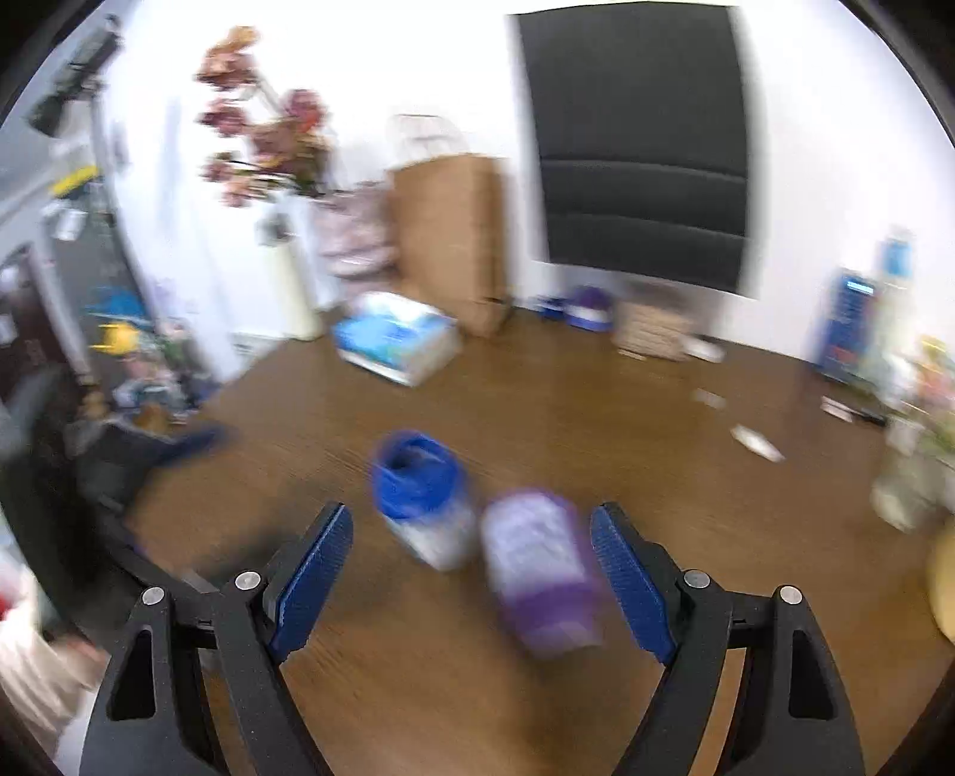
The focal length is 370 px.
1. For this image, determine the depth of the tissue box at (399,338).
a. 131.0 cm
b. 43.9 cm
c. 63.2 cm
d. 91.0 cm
b
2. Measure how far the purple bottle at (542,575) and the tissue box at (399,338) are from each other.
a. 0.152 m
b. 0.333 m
b
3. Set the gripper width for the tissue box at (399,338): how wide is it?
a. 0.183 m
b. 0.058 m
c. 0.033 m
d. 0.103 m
d
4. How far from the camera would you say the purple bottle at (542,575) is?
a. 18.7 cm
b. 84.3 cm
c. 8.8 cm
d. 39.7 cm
a
